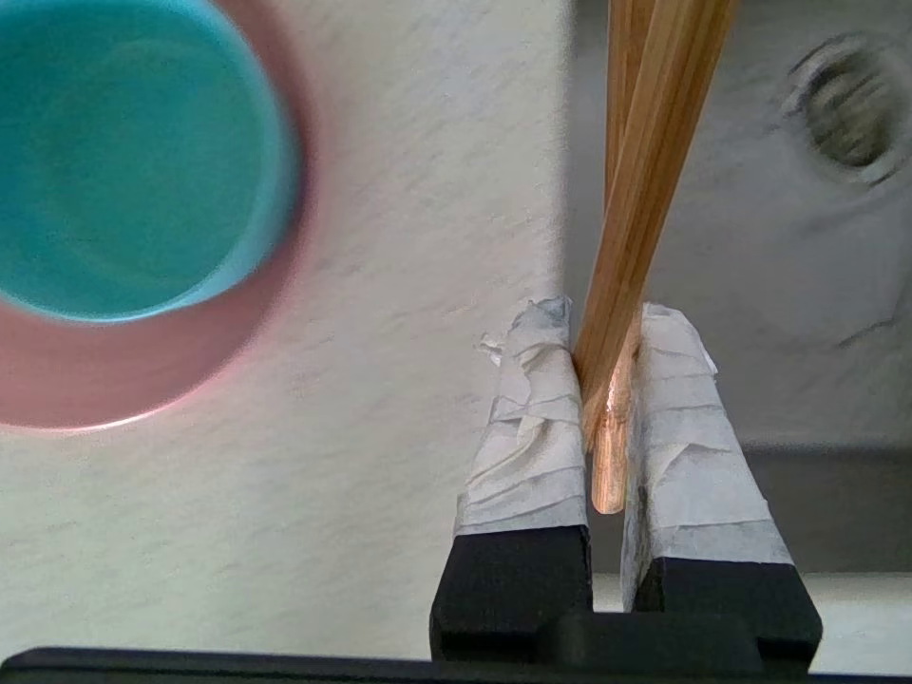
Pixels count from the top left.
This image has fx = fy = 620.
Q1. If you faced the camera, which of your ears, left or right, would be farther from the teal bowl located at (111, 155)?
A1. Left.

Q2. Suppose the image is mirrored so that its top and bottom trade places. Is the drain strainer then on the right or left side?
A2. Right.

